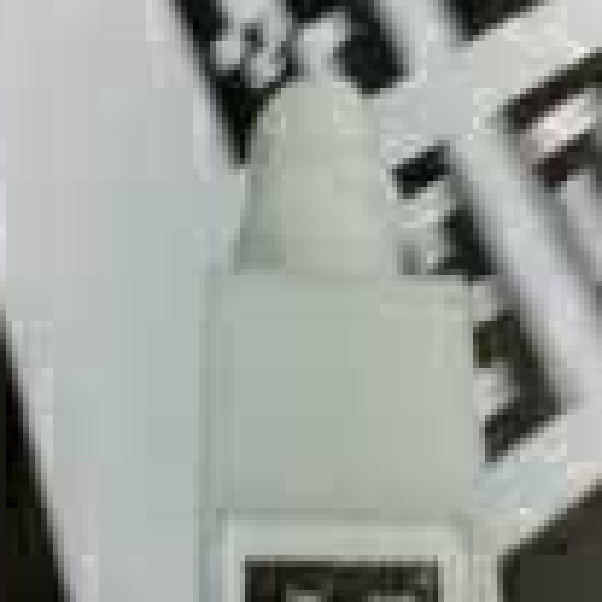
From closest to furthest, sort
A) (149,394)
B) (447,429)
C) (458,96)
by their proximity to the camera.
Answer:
(447,429)
(149,394)
(458,96)

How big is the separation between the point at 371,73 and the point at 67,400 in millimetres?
86

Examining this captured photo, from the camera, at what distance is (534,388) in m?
0.187

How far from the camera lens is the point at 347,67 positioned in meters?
0.218

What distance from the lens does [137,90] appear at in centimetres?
20.7

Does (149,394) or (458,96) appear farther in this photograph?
(458,96)

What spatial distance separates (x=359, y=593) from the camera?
0.291 ft

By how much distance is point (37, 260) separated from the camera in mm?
186

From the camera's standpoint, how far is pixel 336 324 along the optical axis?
10.0 centimetres

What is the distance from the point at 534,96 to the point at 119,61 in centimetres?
9.7

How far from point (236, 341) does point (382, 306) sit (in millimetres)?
16

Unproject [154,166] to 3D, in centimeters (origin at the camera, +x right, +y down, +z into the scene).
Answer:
(-3.1, -1.6, 19.9)

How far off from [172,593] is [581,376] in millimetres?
88

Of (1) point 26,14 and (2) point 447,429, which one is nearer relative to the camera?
(2) point 447,429

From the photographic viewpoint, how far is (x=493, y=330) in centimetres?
19.2

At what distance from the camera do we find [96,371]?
0.580 ft

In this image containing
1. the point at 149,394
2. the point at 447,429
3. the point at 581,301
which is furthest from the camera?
the point at 581,301

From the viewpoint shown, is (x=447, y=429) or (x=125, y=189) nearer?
(x=447, y=429)

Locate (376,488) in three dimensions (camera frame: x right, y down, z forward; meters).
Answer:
(0.008, 0.011, 0.093)

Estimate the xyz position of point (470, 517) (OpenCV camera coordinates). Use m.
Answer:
(0.017, 0.012, 0.093)

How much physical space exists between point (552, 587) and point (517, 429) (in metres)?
0.020

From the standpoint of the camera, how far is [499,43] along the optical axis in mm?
228
